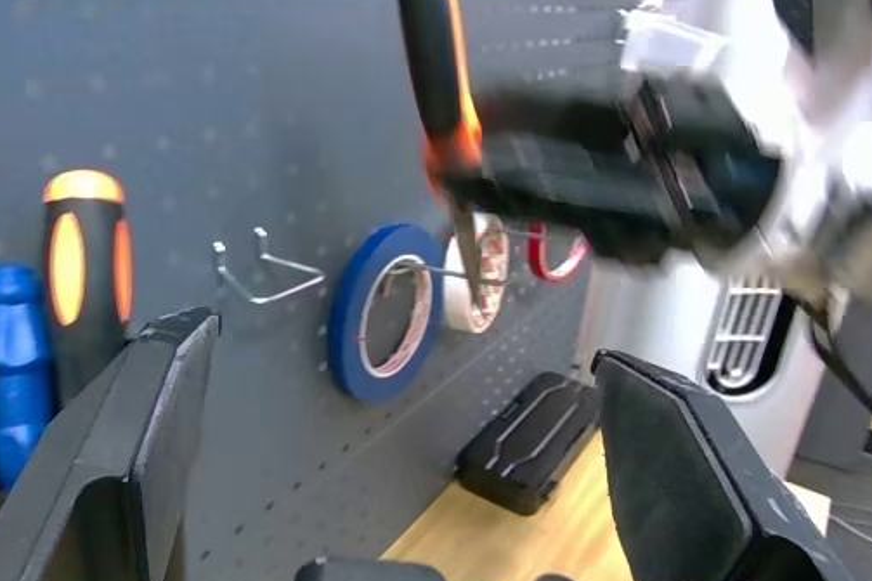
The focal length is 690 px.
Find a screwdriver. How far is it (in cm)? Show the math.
Pixel: (87, 241)
Edge pixels: (49, 288), (132, 288)
Size in pixels = 132 - 49 = 83 px
Real size ~ 2.4 cm
Distance from the camera = focal length * real size / size in pixels = 690 * 2.4 / 83 = 20.0 cm
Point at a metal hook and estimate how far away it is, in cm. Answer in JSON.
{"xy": [260, 233], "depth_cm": 32.3}
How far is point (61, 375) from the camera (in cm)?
21.1
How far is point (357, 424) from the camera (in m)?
0.422
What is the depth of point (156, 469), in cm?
9.1
